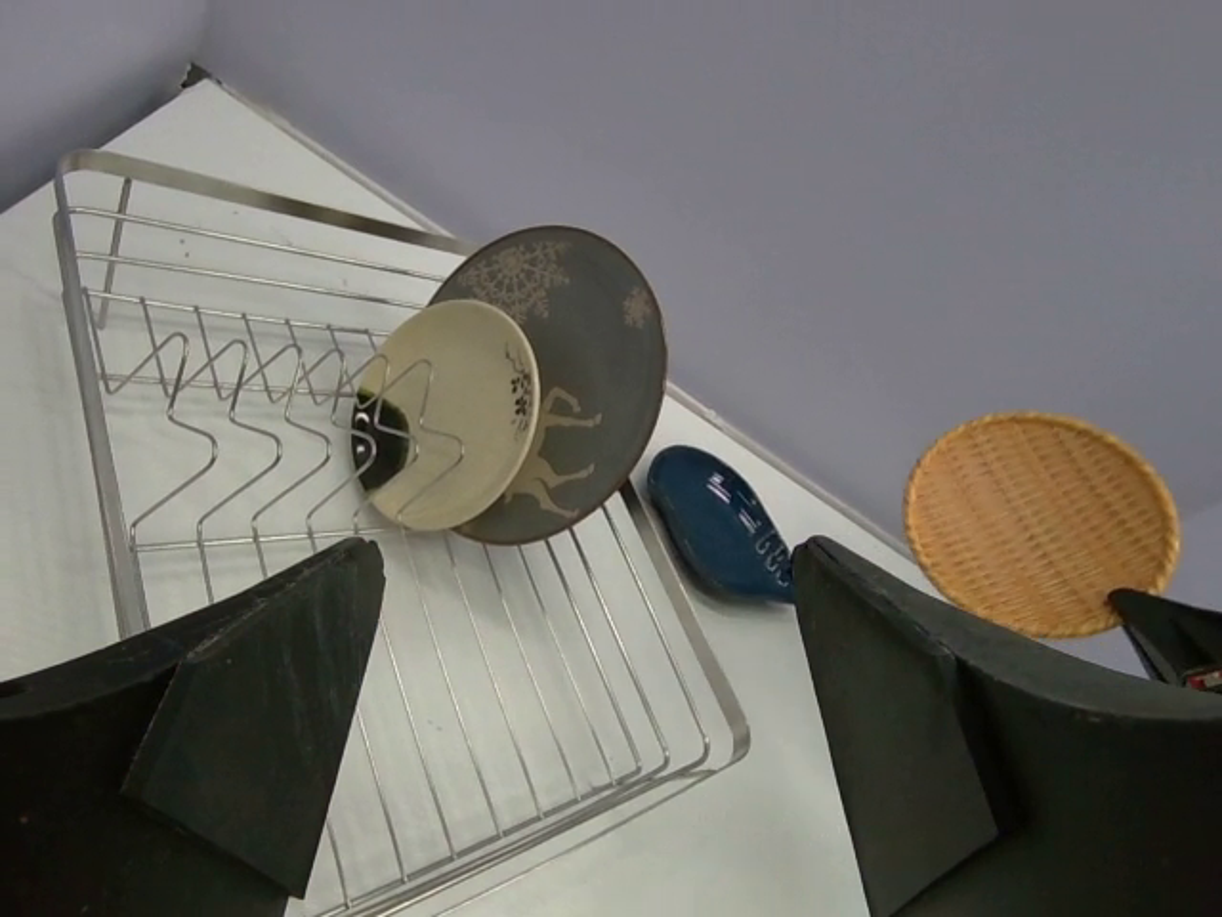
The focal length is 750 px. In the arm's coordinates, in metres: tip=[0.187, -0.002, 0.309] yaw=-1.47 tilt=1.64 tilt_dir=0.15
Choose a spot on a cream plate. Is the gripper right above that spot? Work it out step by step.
Cream plate: at (447, 400)
Going straight down, the gripper lands at: (196, 885)
Gap right in the image ≈ 0.039 m
Gap up in the image ≈ 0.277 m
Image right, in the arm's axes = (cos(yaw), sin(yaw)) = (cos(-1.47), sin(-1.47)) = (0.101, -0.995)
Image up, in the arm's axes = (-sin(yaw), cos(yaw)) = (0.995, 0.101)
Move = gap right × image right + gap up × image up = 0.039 × (0.101, -0.995) + 0.277 × (0.995, 0.101) = (0.280, -0.011) m
Target = tip + move = (0.187, -0.002) + (0.280, -0.011) = (0.467, -0.013) m
Distance to move = √(0.280² + (-0.011)²) = 0.280 m
Lined up (within 0.02 m)? 0.280 ≥ 0.02, so no
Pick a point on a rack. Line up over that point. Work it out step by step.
Rack: at (545, 698)
Going straight down, the gripper lands at: (196, 885)
Gap right in the image ≈ 0.171 m
Gap up in the image ≈ 0.139 m
Image right, in the arm's axes = (cos(yaw), sin(yaw)) = (cos(-1.47), sin(-1.47)) = (0.101, -0.995)
Image up, in the arm's axes = (-sin(yaw), cos(yaw)) = (0.995, 0.101)
Move = gap right × image right + gap up × image up = 0.171 × (0.101, -0.995) + 0.139 × (0.995, 0.101) = (0.156, -0.156) m
Target = tip + move = (0.187, -0.002) + (0.156, -0.156) = (0.343, -0.158) m
Distance to move = √(0.156² + (-0.156)²) = 0.221 m
Lined up before the move (within 0.02 m)? 0.221 ≥ 0.02, so no
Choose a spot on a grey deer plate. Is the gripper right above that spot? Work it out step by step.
Grey deer plate: at (583, 304)
Going straight down, the gripper lands at: (196, 885)
Gap right in the image ≈ 0.082 m
Gap up in the image ≈ 0.318 m
Image right, in the arm's axes = (cos(yaw), sin(yaw)) = (cos(-1.47), sin(-1.47)) = (0.101, -0.995)
Image up, in the arm's axes = (-sin(yaw), cos(yaw)) = (0.995, 0.101)
Move = gap right × image right + gap up × image up = 0.082 × (0.101, -0.995) + 0.318 × (0.995, 0.101) = (0.325, -0.049) m
Target = tip + move = (0.187, -0.002) + (0.325, -0.049) = (0.512, -0.051) m
Distance to move = √(0.325² + (-0.049)²) = 0.329 m
Lined up (within 0.02 m)? 0.329 ≥ 0.02, so no
